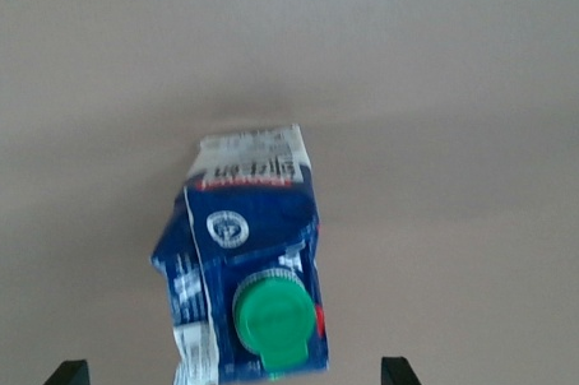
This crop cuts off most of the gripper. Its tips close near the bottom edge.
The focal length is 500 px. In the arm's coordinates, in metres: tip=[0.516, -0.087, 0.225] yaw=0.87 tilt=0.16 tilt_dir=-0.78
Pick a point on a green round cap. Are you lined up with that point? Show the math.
Green round cap: pixel (274, 312)
Going straight down, the gripper lands at: (240, 319)
Offset right in the image ≈ 0.013 m
Offset up in the image ≈ 0.002 m
Image right, in the arm's axes = (cos(yaw), sin(yaw)) = (cos(0.87), sin(0.87)) = (0.645, 0.764)
Image up, in the arm's axes = (-sin(yaw), cos(yaw)) = (-0.764, 0.645)
Move = offset right · image right + offset up · image up = 0.013 · (0.645, 0.764) + 0.002 · (-0.764, 0.645) = (0.007, 0.011) m
New position = tip + move = (0.516, -0.087) + (0.007, 0.011) = (0.523, -0.076) m
Length of the move = √(0.007² + 0.011²) = 0.013 m
Lined up (within 0.02 m)? 0.013 < 0.02, so yes
